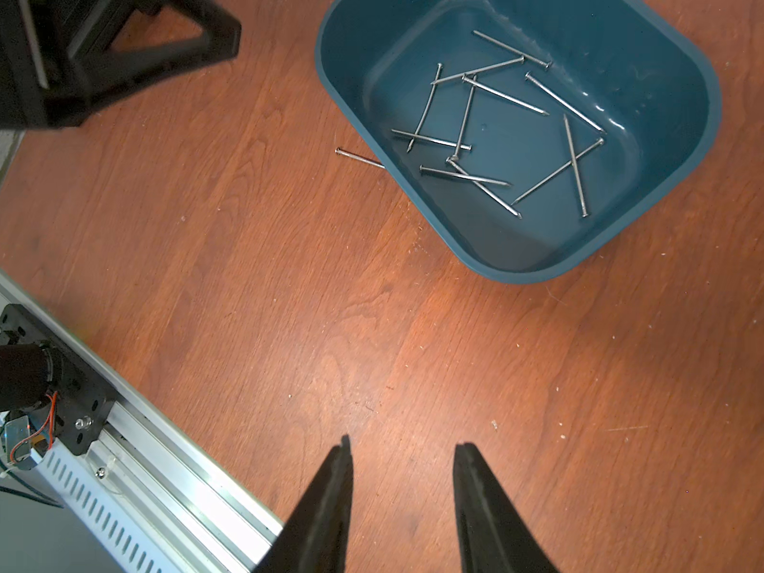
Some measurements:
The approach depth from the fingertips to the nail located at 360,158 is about 24 cm.
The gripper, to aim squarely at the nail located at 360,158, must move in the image up.
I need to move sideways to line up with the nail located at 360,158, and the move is 4 cm left.
